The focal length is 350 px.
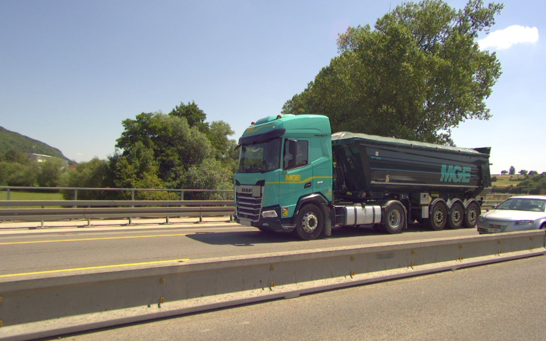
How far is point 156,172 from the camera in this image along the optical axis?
168 ft

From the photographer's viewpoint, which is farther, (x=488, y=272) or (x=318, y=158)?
(x=318, y=158)

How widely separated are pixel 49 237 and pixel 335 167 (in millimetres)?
8249

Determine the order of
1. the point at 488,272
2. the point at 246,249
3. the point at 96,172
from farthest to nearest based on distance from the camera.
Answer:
the point at 96,172
the point at 246,249
the point at 488,272

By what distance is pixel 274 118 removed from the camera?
35.3ft

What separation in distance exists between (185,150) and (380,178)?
161ft

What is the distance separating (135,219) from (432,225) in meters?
11.5

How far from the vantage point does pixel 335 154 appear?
11.0 metres

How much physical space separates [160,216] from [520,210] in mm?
12474

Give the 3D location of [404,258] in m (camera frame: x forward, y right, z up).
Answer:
(6.35, 2.32, -1.50)

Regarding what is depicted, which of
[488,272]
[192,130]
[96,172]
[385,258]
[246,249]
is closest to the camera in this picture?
[385,258]

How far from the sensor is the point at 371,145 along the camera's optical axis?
1217 cm

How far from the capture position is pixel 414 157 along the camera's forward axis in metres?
13.5

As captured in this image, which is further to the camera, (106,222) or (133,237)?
(106,222)

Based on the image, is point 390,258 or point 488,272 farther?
point 488,272

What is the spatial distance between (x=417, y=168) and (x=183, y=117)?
49307 mm

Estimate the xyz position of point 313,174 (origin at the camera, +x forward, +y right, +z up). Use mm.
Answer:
(10524, 1191, -138)

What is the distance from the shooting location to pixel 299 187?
10231 millimetres

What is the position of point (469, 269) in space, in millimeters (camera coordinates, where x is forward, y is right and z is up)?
(6661, 3624, -1765)

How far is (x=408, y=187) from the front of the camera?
1359cm

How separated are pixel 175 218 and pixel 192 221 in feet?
3.44

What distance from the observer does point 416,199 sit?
1386 cm

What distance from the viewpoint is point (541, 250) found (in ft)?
30.2
